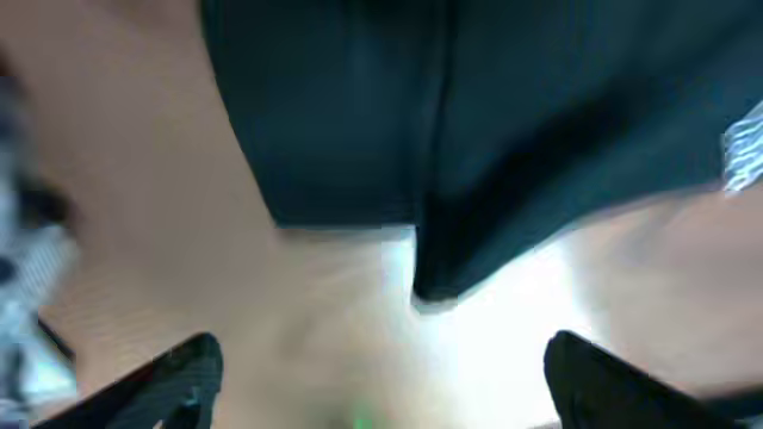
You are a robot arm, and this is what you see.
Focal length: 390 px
State the lateral offset of the black fabric @ <359, 109> with respect to the gripper tips. Tell me briefly. 1.0 centimeters left to line up with the black fabric @ <359, 109>.
For this image, determine the depth of the black fabric @ <359, 109>. Tell me briefly. It's about 16.0 centimeters away.
